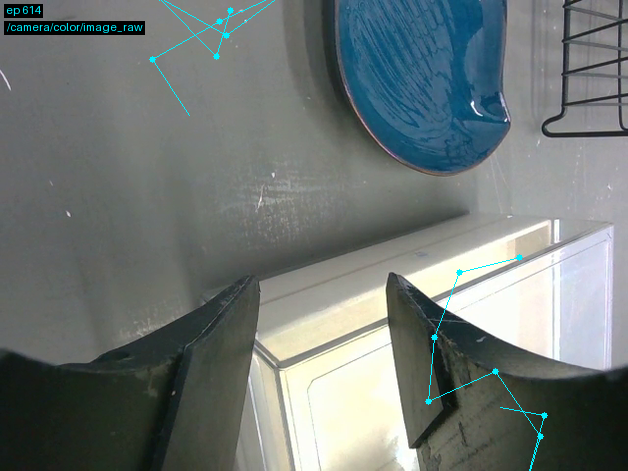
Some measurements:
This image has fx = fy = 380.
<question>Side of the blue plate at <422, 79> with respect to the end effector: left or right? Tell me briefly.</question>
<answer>My answer: right.</answer>
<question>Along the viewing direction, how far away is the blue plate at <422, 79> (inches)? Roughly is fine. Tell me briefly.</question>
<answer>It's 10 inches away.</answer>
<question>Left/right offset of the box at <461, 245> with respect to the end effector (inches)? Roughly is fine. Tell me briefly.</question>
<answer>About 4 inches right, I think.</answer>
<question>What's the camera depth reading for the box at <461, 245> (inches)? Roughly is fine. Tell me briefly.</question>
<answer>Depth: 10 inches.</answer>
